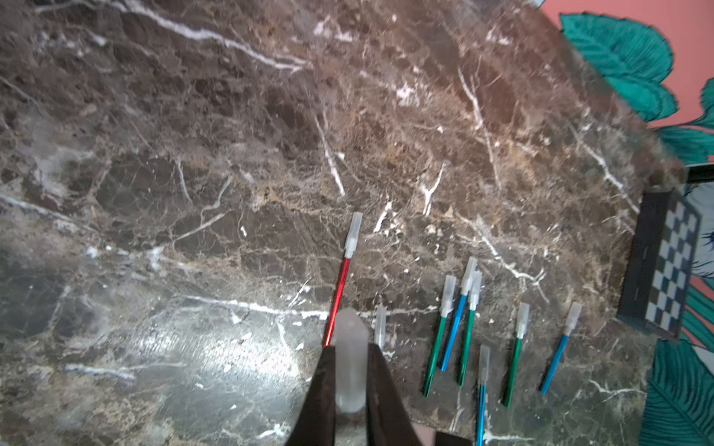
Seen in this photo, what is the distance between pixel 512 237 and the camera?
37.3 centimetres

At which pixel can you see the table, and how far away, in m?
(193, 154), 0.230 m

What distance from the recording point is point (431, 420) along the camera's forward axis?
1.054 ft

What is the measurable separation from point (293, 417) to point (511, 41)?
545 millimetres

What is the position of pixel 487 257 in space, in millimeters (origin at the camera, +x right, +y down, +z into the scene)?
(194, 54, 356)

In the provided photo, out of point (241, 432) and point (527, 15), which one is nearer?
point (241, 432)

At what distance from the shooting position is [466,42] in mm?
342

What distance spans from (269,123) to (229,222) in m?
0.100

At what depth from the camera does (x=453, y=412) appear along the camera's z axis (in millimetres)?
334

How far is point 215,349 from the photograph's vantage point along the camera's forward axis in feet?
0.772

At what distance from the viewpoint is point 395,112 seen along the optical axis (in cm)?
30.4

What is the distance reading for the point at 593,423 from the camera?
0.441 m

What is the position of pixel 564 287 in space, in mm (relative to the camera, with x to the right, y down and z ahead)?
(356, 111, 416)

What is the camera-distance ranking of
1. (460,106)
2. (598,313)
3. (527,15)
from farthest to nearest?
(598,313) > (527,15) > (460,106)

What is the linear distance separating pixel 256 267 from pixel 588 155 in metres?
0.564

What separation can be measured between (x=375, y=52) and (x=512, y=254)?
1.065 ft

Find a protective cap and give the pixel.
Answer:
[351,374]

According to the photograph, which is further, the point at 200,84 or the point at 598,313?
the point at 598,313

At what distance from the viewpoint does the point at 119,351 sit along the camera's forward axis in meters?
0.210
